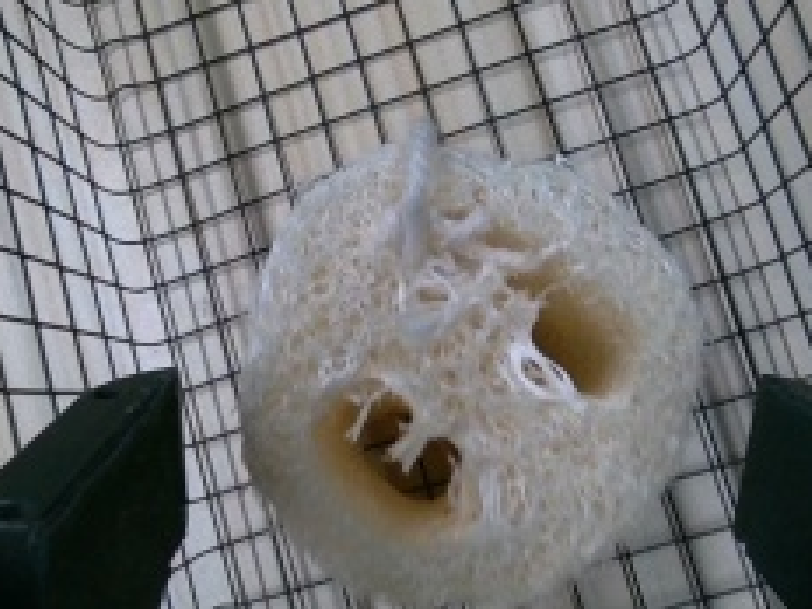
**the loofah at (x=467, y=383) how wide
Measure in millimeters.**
Probably around 58 millimetres.

